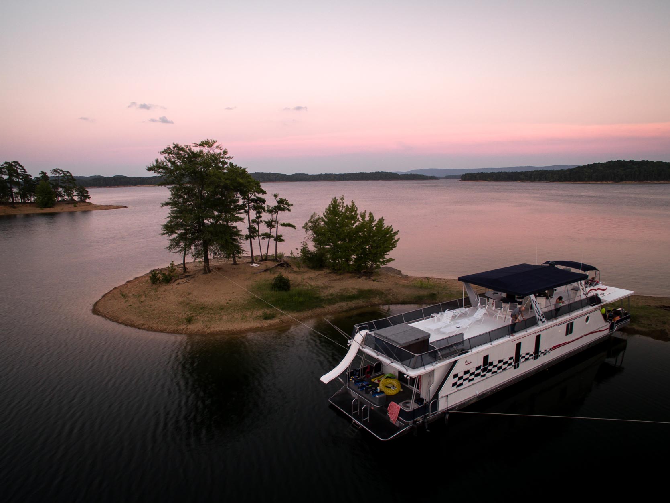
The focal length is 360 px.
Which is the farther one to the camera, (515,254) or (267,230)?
(267,230)

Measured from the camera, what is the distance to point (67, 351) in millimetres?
21798

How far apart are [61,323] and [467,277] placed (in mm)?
28297

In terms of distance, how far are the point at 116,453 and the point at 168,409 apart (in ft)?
9.06

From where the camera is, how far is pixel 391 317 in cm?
1694

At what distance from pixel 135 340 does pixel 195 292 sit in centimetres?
751

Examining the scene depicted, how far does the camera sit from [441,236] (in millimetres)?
60950

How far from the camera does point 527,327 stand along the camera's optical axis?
54.6ft

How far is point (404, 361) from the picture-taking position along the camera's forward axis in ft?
45.1

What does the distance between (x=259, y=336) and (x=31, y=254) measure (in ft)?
157

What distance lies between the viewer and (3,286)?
3572cm

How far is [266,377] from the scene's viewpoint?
1827 cm

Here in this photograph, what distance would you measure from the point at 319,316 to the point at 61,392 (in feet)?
50.2

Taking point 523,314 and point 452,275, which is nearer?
point 523,314

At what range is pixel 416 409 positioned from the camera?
1352cm

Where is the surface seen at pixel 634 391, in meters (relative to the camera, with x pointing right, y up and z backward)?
(13.44, -6.27, -16.26)

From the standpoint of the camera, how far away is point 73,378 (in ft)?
61.3

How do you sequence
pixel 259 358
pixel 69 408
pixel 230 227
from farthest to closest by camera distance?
1. pixel 230 227
2. pixel 259 358
3. pixel 69 408

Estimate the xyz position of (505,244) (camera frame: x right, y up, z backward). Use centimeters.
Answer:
(2503, 98, -5297)

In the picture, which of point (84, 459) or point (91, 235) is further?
point (91, 235)

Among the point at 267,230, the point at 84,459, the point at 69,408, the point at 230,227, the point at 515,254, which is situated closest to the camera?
the point at 84,459

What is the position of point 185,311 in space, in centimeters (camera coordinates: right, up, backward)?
(-1126, -453, -2699)

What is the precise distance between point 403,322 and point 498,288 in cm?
467
